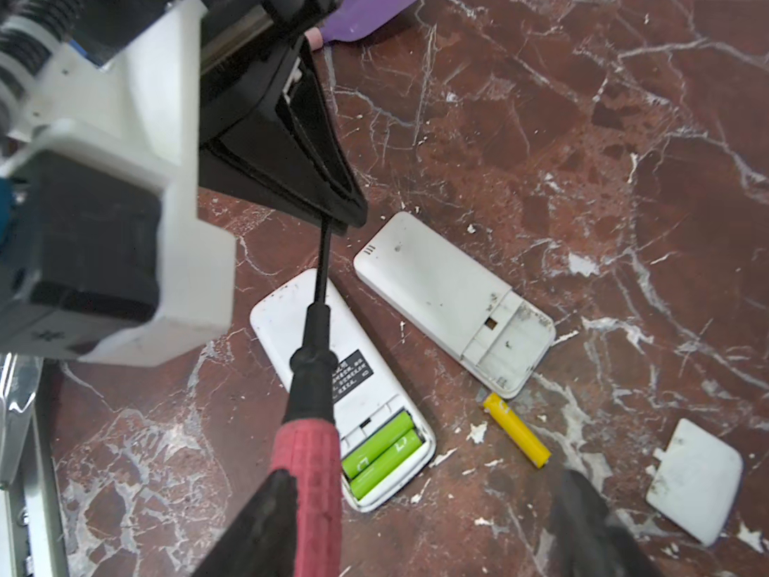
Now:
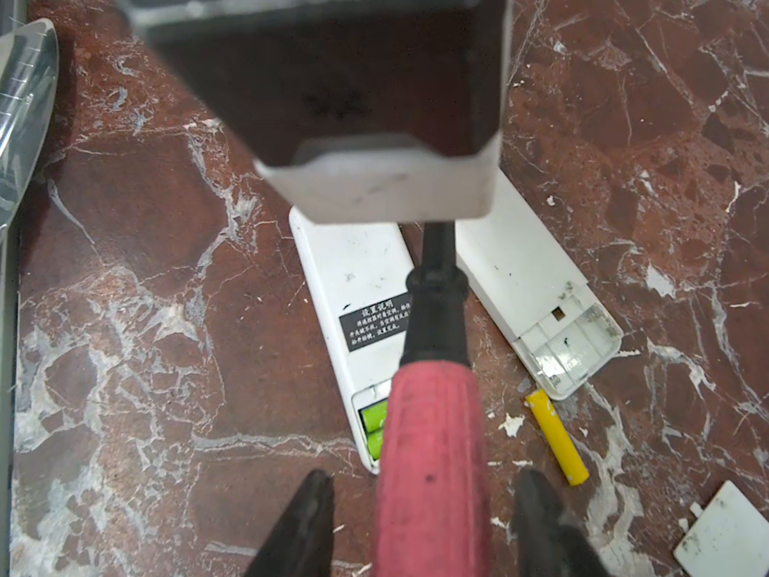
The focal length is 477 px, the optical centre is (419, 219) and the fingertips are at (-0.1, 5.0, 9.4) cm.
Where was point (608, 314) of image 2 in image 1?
[536, 309]
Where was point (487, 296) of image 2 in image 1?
[427, 330]
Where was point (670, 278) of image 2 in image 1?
[590, 258]
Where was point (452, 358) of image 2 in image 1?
[308, 416]
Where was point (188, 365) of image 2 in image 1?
[196, 471]
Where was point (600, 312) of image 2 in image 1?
[529, 309]
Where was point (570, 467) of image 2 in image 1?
[533, 453]
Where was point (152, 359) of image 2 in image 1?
[166, 477]
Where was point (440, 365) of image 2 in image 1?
[296, 425]
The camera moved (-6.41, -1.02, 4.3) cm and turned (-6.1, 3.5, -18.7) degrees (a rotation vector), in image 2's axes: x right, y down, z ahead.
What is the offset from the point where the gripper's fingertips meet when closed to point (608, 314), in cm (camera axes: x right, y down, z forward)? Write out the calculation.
Match in image 1: (536, 309)
Lens distortion: small
Corrected for the turn = (536, 309) rotated by (6.1, -3.5, 18.7) degrees = (478, 284)
Disparity in x = 478 - 608 = -130 px
Pixels from centre = 478 - 419 = 59 px
Depth = (focal length * move right - pixels from centre * move ahead) / disparity = (477 * (-6.41) - 59 * 4.3) / (-130) = (-3057.57 - 253.7) / (-130) = -3311.27 / (-130) = 25.5 cm
Right of the camera: about 10.1 cm
Down from the camera: about 4.8 cm
Offset = (right, down, depth) - fingertips = (10.1, 4.8, 25.5) - (-0.1, 5.0, 9.4) = (10.2, -0.2, 16.1) cm
Between the fingers? no
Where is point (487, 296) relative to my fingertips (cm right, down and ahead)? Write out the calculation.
Match in image 1: (427, 330)
Lens distortion: small
Corrected for the turn = (427, 330) rotated by (6.1, -3.5, 18.7) degrees = (371, 271)
Disparity in x = 371 - 487 = -116 px
Pixels from centre = 371 - 419 = -48 px
Depth = (focal length * move right - pixels from centre * move ahead) / disparity = (477 * (-6.41) - (-48) * 4.3) / (-116) = (-3057.57 - (-206.4)) / (-116) = -2851.17 / (-116) = 24.6 cm
Right of the camera: about 3.5 cm
Down from the camera: about 3.7 cm
Offset = (right, down, depth) - fingertips = (3.5, 3.7, 24.6) - (-0.1, 5.0, 9.4) = (3.6, -1.3, 15.2) cm
Between the fingers? no
